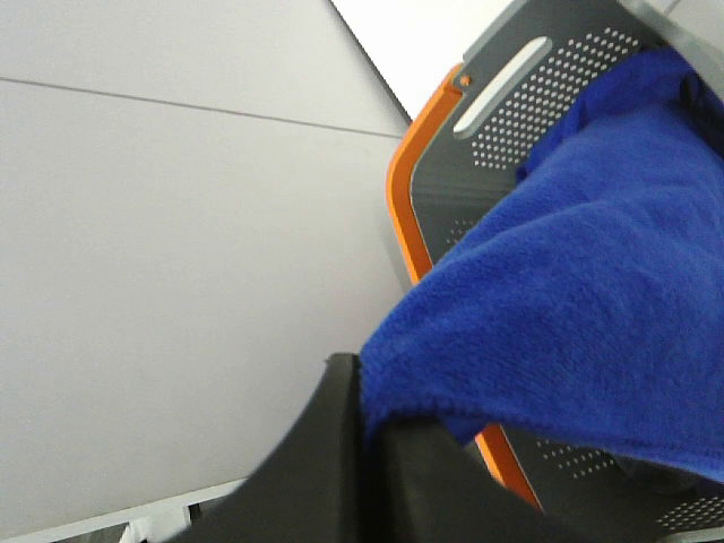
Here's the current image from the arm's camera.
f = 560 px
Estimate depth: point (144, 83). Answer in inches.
23.2
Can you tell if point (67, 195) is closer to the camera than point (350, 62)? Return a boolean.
true
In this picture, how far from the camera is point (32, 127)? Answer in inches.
19.2
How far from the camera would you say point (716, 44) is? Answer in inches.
18.7
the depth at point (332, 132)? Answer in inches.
27.8
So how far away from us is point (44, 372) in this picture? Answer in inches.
14.8
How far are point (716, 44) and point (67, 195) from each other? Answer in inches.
21.9
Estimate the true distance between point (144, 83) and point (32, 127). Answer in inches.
5.3
